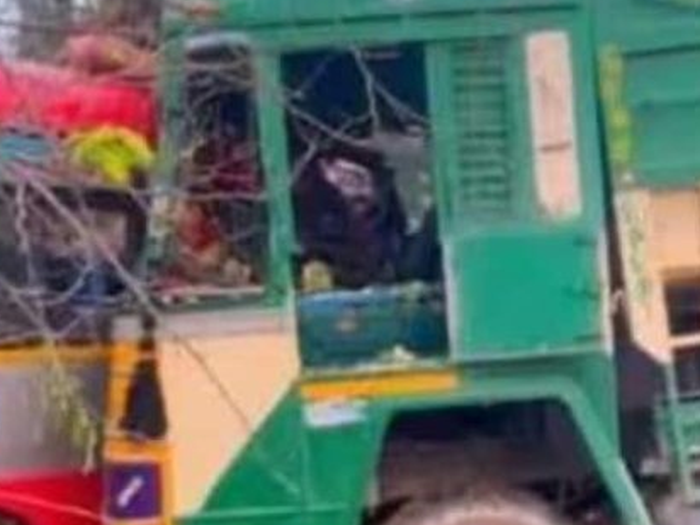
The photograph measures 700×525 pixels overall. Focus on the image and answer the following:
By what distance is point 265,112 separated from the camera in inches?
279

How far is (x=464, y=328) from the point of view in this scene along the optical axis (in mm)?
7147

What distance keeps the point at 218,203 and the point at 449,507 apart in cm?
119

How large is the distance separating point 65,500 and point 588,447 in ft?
5.58

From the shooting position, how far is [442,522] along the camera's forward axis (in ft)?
24.1

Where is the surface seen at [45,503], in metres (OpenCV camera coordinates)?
(-0.97, 0.77, 7.53)

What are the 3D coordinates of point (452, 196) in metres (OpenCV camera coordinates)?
(0.31, -0.20, 7.23)

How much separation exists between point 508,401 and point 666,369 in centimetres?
52

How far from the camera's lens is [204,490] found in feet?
23.2

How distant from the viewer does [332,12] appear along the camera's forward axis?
23.4ft

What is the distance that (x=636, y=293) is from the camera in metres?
7.33

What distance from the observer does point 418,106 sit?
7353mm

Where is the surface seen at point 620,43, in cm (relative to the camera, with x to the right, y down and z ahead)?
(83, -67, 734)

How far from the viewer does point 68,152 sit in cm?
529

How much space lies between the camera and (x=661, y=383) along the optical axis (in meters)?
7.47

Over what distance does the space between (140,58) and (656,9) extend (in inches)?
64.2

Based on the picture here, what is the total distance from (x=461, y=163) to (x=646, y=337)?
79 centimetres

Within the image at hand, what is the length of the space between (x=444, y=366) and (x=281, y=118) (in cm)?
89
